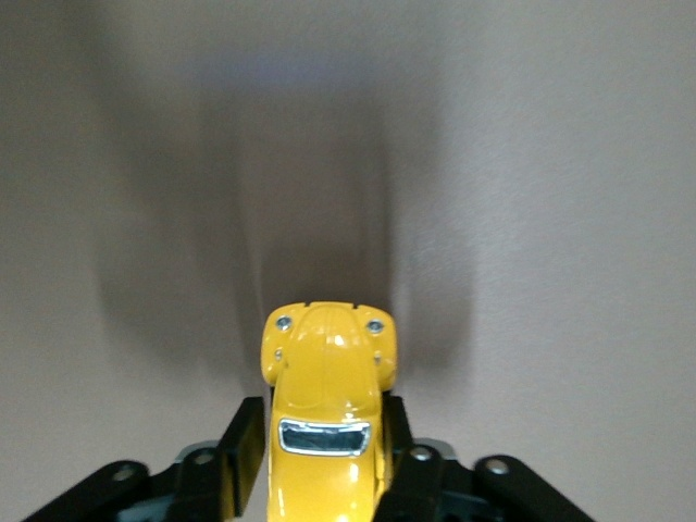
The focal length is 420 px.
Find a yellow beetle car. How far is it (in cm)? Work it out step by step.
Location: (327, 352)
Edges: (272, 412), (381, 412)
Size in the image = 381 − 272 = 109 px
Physical size ≈ 3.4 cm
Distance = focal length × physical size / size in the image = 420 × 3.4 / 109 = 13.1 cm
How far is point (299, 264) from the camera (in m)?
0.151
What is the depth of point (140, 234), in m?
0.151
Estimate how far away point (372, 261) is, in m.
0.149
